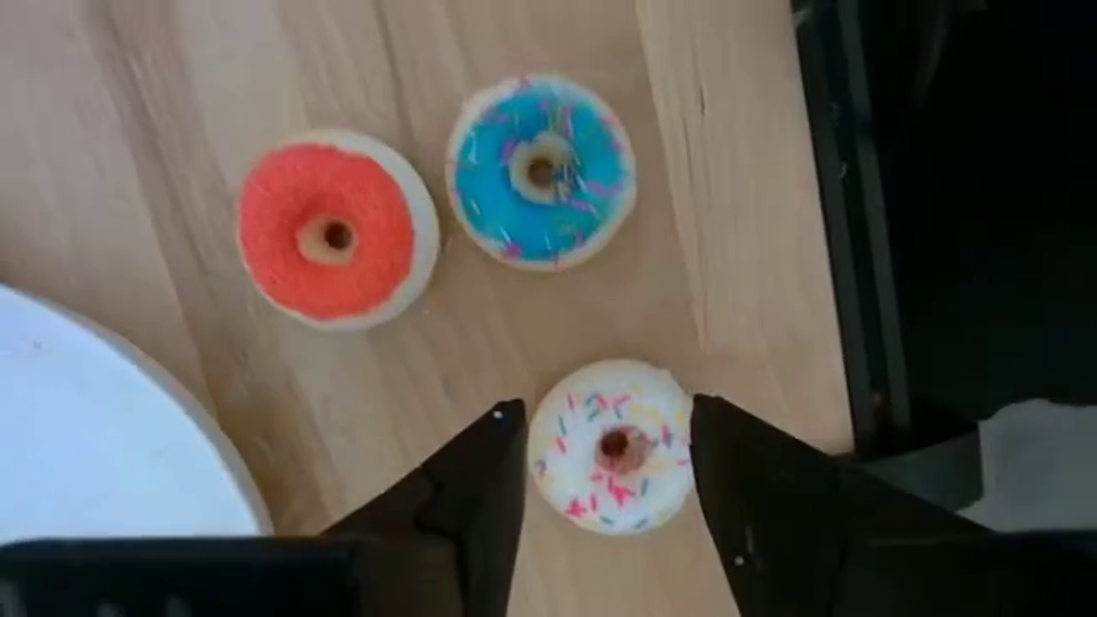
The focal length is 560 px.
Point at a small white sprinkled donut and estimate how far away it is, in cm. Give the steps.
Location: (611, 470)
Opposite edges: (608, 360), (612, 533)
Size in pixels = sqrt((612 - 608)**2 + (533 - 360)**2) = 173 px
True size ~ 4.8 cm
Depth = focal length * true size / size in pixels = 560 * 4.8 / 173 = 15.5 cm
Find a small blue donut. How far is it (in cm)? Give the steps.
Location: (539, 161)
Opposite edges: (540, 76), (540, 269)
Size in pixels = 269 - 76 = 193 px
True size ~ 4.8 cm
Depth = focal length * true size / size in pixels = 560 * 4.8 / 193 = 13.9 cm
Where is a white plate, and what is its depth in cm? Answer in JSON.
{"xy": [120, 460], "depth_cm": 14.9}
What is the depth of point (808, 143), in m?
0.160
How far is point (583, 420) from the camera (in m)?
0.158
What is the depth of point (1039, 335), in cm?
17.7
